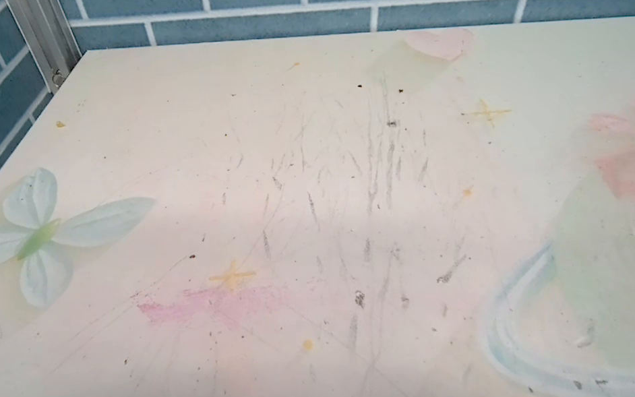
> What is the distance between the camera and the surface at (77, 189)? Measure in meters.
around 0.285 meters
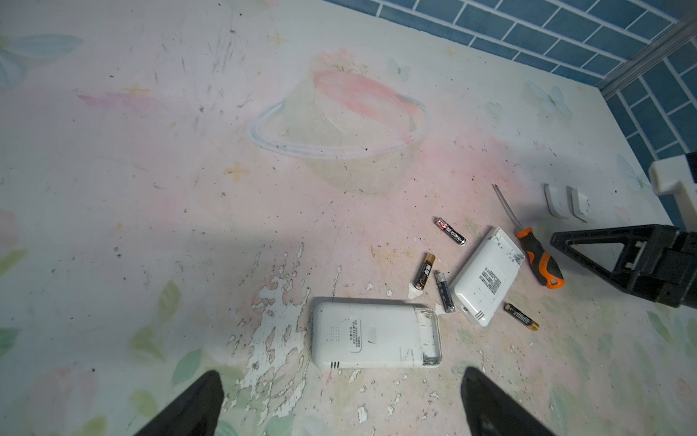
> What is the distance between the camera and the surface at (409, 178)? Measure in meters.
around 0.333 meters
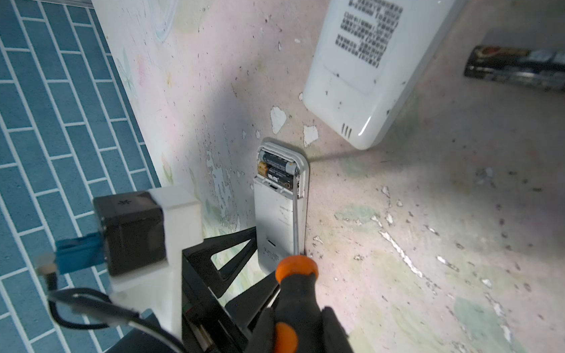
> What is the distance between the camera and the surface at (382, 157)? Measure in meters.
around 0.125 meters
